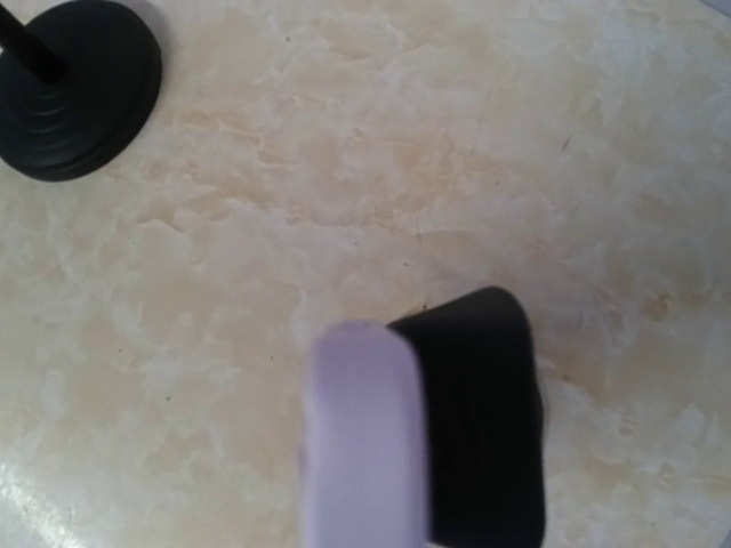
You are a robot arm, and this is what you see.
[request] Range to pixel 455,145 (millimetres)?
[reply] 279 millimetres
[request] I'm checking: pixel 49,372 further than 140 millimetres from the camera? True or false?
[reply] true
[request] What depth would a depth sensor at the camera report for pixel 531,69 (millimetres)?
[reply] 282 millimetres
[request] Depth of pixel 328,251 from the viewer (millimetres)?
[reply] 276 millimetres
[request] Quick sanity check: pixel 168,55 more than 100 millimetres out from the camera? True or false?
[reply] true
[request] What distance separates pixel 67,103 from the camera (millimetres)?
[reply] 289 millimetres
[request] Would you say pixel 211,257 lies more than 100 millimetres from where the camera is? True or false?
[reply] true
